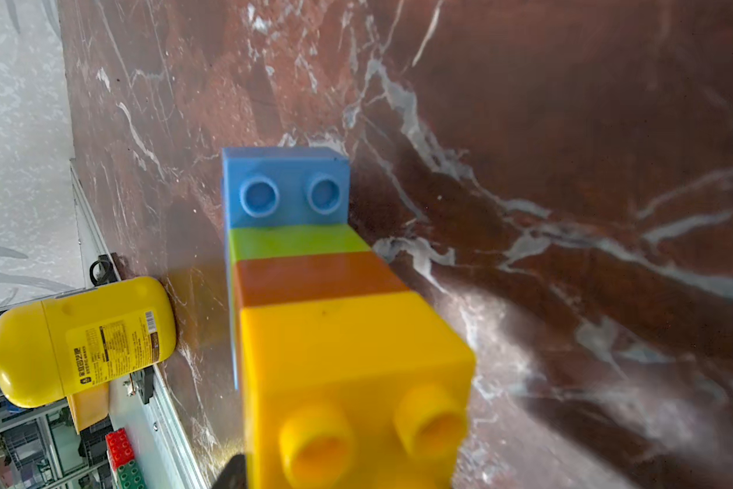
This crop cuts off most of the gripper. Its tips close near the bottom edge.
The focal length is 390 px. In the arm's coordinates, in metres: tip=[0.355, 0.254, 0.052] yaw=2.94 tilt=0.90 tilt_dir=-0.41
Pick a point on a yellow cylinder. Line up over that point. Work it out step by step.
Yellow cylinder: at (85, 339)
Spot straight below the gripper: (441, 395)
Error right in the image ≈ -0.258 m
Error up in the image ≈ -0.072 m (as if seen from straight overhead; perspective puts the point's pixel above the landing spot)
Image right, in the arm's axes = (cos(yaw), sin(yaw)) = (cos(2.94), sin(2.94)) = (-0.980, 0.200)
Image up, in the arm's axes = (-sin(yaw), cos(yaw)) = (-0.200, -0.980)
Move = error right × image right + error up × image up = -0.258 × (-0.980, 0.200) + (-0.072) × (-0.200, -0.980) = (0.267, 0.019) m
Target = tip + move = (0.355, 0.254) + (0.267, 0.019) = (0.622, 0.273) m
Distance to move = √(0.267² + 0.019²) = 0.268 m
Lined up to begin with (within 0.02 m)? 0.268 ≥ 0.02, so no
